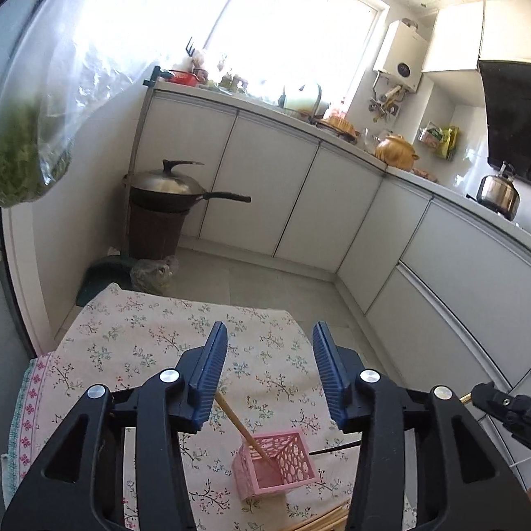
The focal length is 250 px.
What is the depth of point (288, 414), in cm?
38.4
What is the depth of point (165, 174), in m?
0.822
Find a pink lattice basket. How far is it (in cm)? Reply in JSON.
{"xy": [277, 470], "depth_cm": 27.5}
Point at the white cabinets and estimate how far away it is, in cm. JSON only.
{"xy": [271, 196], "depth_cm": 115.9}
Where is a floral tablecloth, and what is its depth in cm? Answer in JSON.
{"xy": [141, 339], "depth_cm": 39.7}
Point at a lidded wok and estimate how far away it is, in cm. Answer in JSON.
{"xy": [174, 188], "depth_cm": 79.3}
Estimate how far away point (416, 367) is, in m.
0.773
